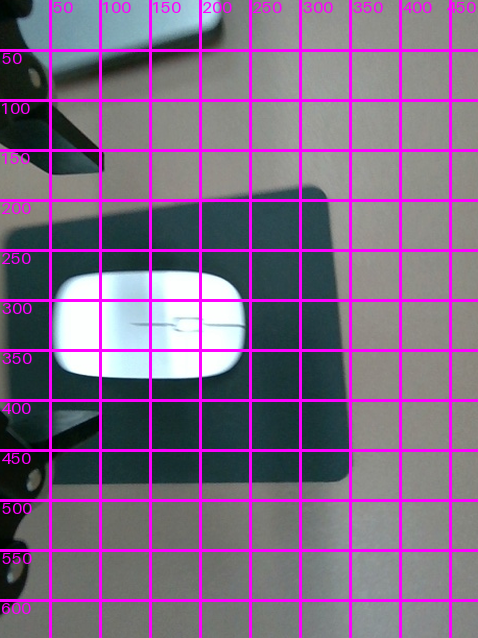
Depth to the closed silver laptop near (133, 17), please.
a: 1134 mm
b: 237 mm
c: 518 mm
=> b
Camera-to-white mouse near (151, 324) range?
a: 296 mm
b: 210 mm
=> b
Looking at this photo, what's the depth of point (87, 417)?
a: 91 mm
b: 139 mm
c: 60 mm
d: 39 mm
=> b
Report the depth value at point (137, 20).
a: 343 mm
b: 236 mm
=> b
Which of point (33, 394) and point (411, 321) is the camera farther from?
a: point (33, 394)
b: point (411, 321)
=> a
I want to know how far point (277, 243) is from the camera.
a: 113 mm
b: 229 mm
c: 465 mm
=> b
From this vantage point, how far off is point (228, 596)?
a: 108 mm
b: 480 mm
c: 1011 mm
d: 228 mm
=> d
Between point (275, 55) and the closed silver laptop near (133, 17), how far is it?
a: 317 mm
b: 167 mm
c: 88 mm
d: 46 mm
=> c
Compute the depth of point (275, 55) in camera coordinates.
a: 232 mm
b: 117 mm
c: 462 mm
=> a
